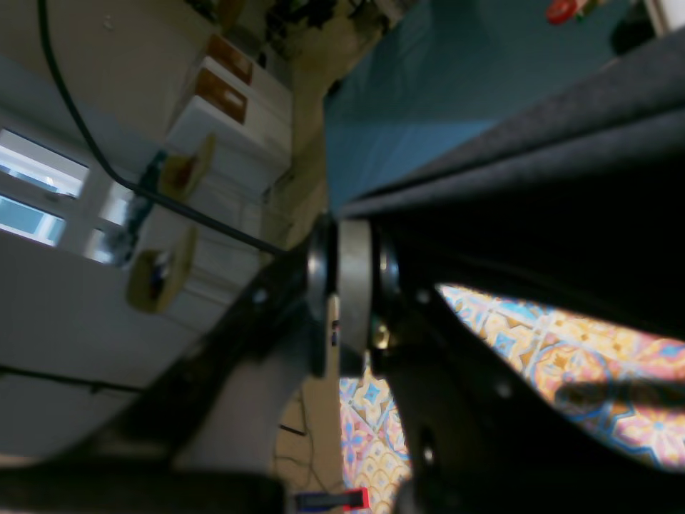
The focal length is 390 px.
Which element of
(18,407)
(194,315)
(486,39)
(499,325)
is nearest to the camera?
(499,325)

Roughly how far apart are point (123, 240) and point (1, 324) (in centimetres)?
87.5

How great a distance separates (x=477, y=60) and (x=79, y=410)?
2291 millimetres

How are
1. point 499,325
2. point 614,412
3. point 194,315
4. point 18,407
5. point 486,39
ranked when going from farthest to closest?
1. point 194,315
2. point 18,407
3. point 486,39
4. point 499,325
5. point 614,412

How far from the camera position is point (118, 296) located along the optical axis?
2279 mm

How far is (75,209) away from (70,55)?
1.021 metres

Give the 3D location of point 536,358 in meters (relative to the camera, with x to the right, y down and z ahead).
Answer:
(0.248, 0.129, 0.486)

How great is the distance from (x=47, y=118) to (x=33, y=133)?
131mm

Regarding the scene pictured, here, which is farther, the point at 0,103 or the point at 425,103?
the point at 0,103

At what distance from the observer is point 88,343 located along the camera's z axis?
210.6 cm

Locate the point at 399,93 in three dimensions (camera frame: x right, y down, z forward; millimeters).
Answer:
(153, -433, 1029)

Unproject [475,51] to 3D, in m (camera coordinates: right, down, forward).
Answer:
(0.291, -0.448, 0.841)

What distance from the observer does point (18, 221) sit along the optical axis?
2385 millimetres

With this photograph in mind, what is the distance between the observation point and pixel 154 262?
2279mm

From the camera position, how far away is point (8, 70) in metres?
2.388

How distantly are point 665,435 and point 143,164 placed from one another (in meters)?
3.099

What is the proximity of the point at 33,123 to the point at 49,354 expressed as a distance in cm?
163.7

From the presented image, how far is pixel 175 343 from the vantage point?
7.593 ft

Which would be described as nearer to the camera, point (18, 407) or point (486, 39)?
point (486, 39)

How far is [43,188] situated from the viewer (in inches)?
99.66

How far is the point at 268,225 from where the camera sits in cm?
280.1

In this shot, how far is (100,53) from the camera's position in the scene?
106.58 inches

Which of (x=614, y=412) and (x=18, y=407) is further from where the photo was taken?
(x=18, y=407)
